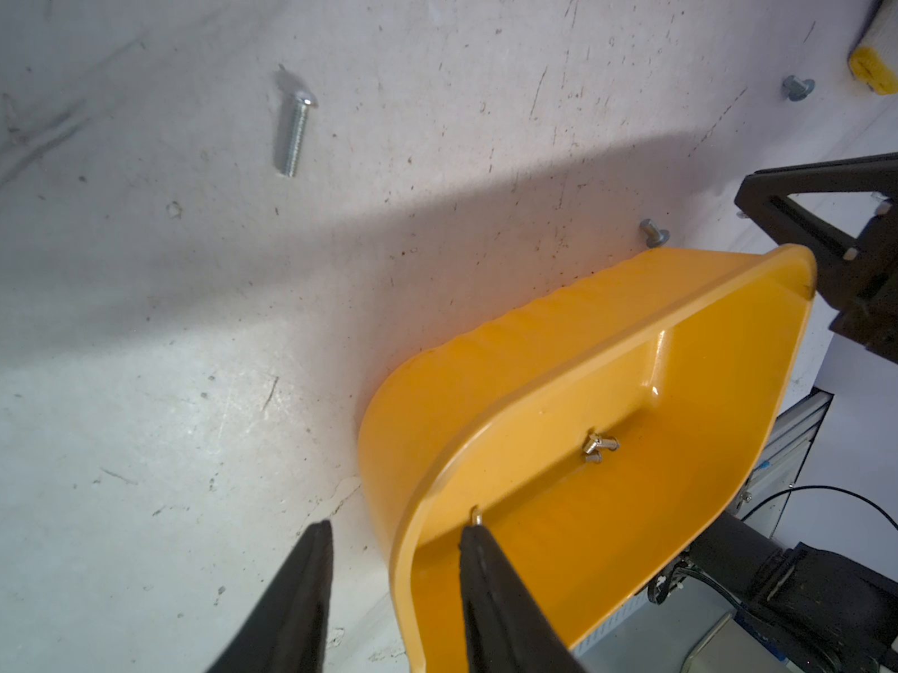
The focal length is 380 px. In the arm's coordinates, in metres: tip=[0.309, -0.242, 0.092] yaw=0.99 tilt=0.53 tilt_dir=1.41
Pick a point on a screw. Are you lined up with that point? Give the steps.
Screw: pixel (798, 87)
Going straight down, the gripper lands at: (318, 420)
Error right in the image ≈ 0.300 m
Error up in the image ≈ 0.148 m
Image right, in the arm's axes = (cos(yaw), sin(yaw)) = (cos(0.99), sin(0.99)) = (0.549, 0.836)
Image up, in the arm's axes = (-sin(yaw), cos(yaw)) = (-0.836, 0.549)
Move = error right · image right + error up · image up = 0.300 · (0.549, 0.836) + 0.148 · (-0.836, 0.549) = (0.041, 0.332) m
New position = tip + move = (0.309, -0.242) + (0.041, 0.332) = (0.350, 0.090) m
Distance to move = √(0.041² + 0.332²) = 0.335 m
Lined up (within 0.02 m)? 0.335 ≥ 0.02, so no
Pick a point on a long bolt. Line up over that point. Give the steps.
Long bolt: pixel (304, 101)
Going straight down, the gripper lands at: (318, 420)
Error right in the image ≈ -0.003 m
Error up in the image ≈ 0.107 m
Image right, in the arm's axes = (cos(yaw), sin(yaw)) = (cos(0.99), sin(0.99)) = (0.549, 0.836)
Image up, in the arm's axes = (-sin(yaw), cos(yaw)) = (-0.836, 0.549)
Move = error right · image right + error up · image up = -0.003 · (0.549, 0.836) + 0.107 · (-0.836, 0.549) = (-0.091, 0.056) m
New position = tip + move = (0.309, -0.242) + (-0.091, 0.056) = (0.218, -0.186) m
Distance to move = √((-0.091)² + 0.056²) = 0.107 m
Lined up before moving (within 0.02 m)? 0.107 ≥ 0.02, so no
